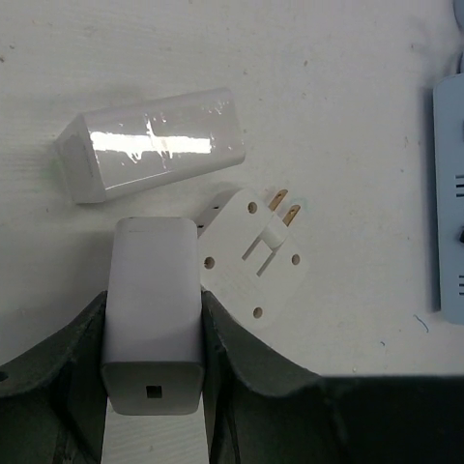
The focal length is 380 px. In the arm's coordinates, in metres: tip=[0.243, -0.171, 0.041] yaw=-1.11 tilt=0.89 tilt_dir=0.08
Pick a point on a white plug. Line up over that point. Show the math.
White plug: at (255, 266)
Spot straight below the gripper: (158, 297)
Gap right in the image ≈ 0.059 m
Gap up in the image ≈ 0.007 m
Image right, in the arm's axes = (cos(yaw), sin(yaw)) = (cos(-1.11), sin(-1.11)) = (0.445, -0.896)
Image up, in the arm's axes = (-sin(yaw), cos(yaw)) = (0.896, 0.445)
Move = gap right × image right + gap up × image up = 0.059 × (0.445, -0.896) + 0.007 × (0.896, 0.445) = (0.033, -0.050) m
New position = tip + move = (0.243, -0.171) + (0.033, -0.050) = (0.276, -0.221) m
Distance to move = √(0.033² + (-0.050)²) = 0.060 m
Already lined up (within 0.02 m)? 0.060 ≥ 0.02, so no
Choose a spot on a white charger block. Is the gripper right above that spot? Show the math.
White charger block: at (122, 150)
Spot straight below the gripper: (158, 297)
Gap right in the image ≈ -0.023 m
Gap up in the image ≈ 0.051 m
Image right, in the arm's axes = (cos(yaw), sin(yaw)) = (cos(-1.11), sin(-1.11)) = (0.445, -0.896)
Image up, in the arm's axes = (-sin(yaw), cos(yaw)) = (0.896, 0.445)
Move = gap right × image right + gap up × image up = -0.023 × (0.445, -0.896) + 0.051 × (0.896, 0.445) = (0.035, 0.043) m
New position = tip + move = (0.243, -0.171) + (0.035, 0.043) = (0.278, -0.128) m
Distance to move = √(0.035² + 0.043²) = 0.055 m
Lined up (within 0.02 m)? 0.055 ≥ 0.02, so no
